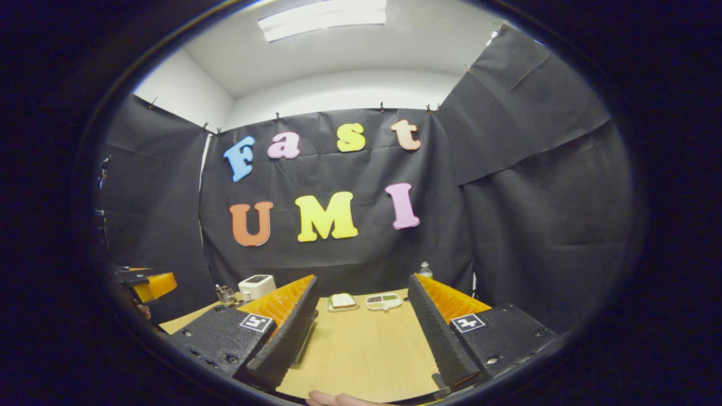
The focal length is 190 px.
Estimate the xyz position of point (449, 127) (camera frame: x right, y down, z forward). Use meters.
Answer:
(0.630, -0.660, 1.082)

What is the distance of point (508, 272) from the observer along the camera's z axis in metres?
0.650

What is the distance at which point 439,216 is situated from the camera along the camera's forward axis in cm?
106.6

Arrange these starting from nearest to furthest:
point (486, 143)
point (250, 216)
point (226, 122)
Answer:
point (486, 143), point (250, 216), point (226, 122)

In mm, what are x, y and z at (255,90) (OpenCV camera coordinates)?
(-1463, -1802, 1609)

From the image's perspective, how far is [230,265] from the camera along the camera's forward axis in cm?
88.7

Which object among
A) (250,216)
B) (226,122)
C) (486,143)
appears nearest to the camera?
(486,143)

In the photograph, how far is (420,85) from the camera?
1.630 metres

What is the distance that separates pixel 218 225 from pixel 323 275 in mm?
783

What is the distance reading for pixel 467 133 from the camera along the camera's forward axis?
0.903m

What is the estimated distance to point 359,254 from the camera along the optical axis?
3.323 ft

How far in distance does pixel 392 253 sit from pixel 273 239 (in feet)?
2.363

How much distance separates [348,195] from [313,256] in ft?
1.536

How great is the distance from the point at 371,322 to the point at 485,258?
75.2cm

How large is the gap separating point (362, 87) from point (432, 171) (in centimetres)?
147.7

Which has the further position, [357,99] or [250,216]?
[357,99]

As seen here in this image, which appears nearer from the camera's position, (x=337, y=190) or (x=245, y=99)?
(x=337, y=190)

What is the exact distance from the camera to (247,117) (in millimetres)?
1518

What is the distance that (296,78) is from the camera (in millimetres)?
1740

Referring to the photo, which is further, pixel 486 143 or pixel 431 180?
pixel 431 180

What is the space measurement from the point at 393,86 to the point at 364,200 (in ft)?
5.533

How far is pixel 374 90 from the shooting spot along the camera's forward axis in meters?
1.629

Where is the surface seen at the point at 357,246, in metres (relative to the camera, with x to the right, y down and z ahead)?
(-0.029, 0.254, 1.024)
